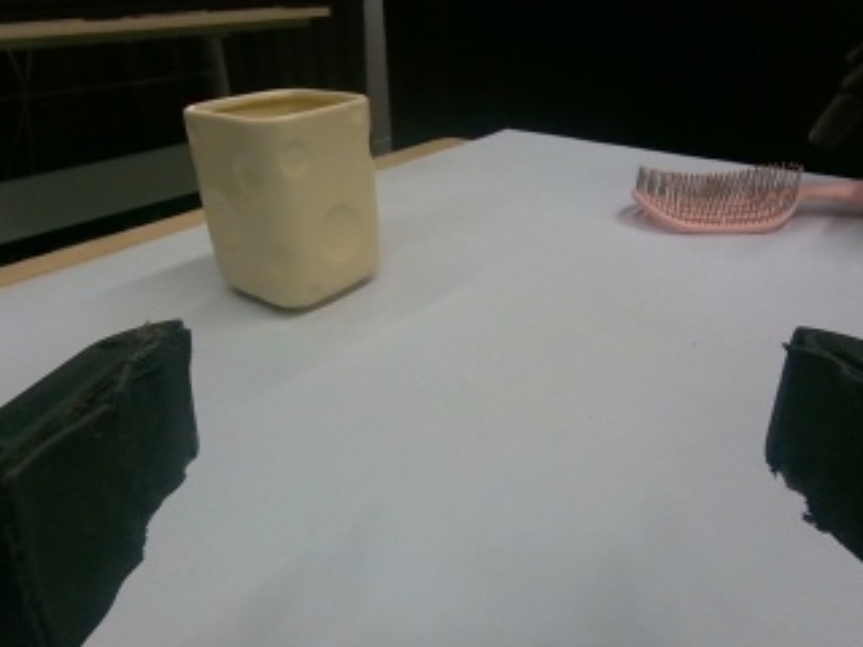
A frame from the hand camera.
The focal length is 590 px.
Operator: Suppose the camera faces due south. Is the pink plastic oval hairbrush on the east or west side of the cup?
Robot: west
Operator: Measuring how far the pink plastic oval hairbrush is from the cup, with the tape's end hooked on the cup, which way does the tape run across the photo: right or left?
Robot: right
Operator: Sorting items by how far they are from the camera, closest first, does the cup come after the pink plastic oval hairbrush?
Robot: no
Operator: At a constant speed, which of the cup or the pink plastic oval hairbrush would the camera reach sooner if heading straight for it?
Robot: the cup
